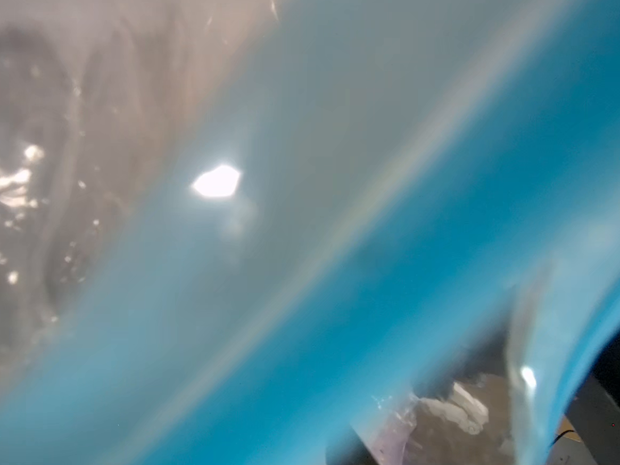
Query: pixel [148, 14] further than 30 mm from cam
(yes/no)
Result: Yes.
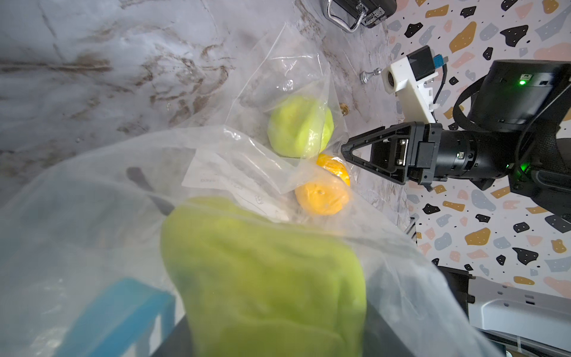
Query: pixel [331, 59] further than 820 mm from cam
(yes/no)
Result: No.
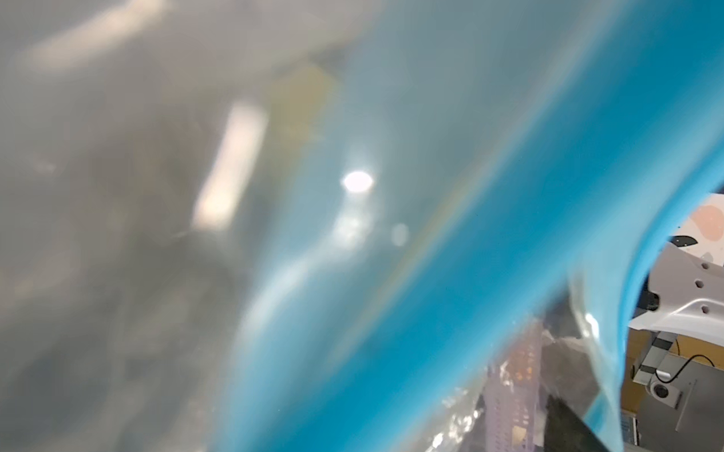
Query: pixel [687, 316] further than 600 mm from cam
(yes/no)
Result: No.
